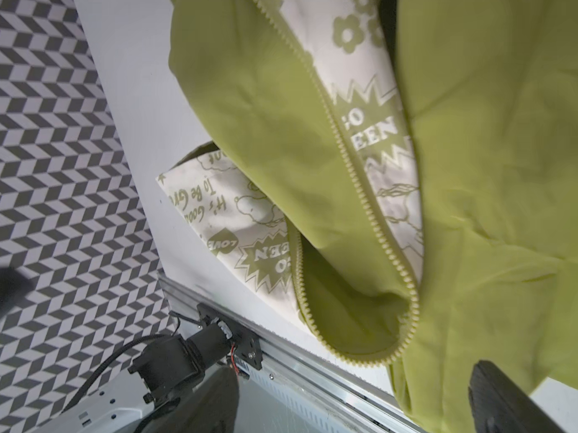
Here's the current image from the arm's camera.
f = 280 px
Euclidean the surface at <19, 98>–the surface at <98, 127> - 11.6 centimetres
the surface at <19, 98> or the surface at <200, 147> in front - the surface at <200, 147>
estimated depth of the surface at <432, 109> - 13.9 centimetres
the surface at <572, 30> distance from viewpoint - 10.6 centimetres
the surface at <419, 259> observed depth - 16.0 centimetres
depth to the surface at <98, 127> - 70.4 centimetres
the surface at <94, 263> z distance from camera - 72.8 centimetres
